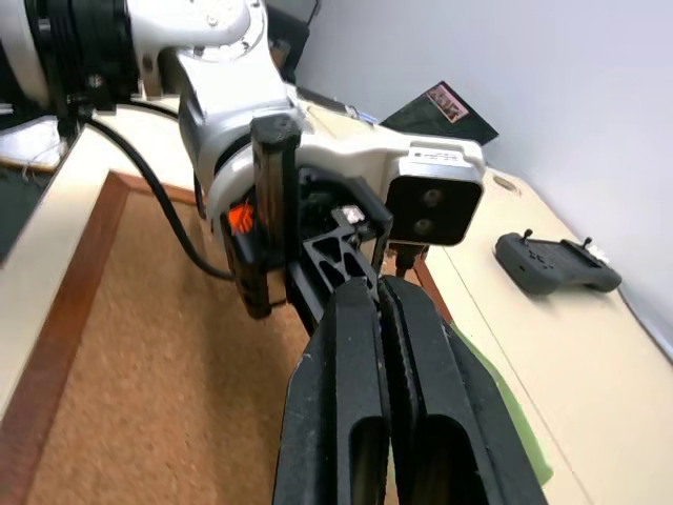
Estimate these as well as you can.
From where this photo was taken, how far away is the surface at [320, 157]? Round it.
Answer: 0.17m.
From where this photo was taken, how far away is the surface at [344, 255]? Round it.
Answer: 0.15m.
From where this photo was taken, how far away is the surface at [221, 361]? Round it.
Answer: 0.23m.
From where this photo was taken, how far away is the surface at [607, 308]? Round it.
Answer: 0.57m.
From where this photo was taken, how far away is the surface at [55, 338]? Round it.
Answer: 0.21m.
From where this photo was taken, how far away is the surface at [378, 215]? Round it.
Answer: 0.16m.
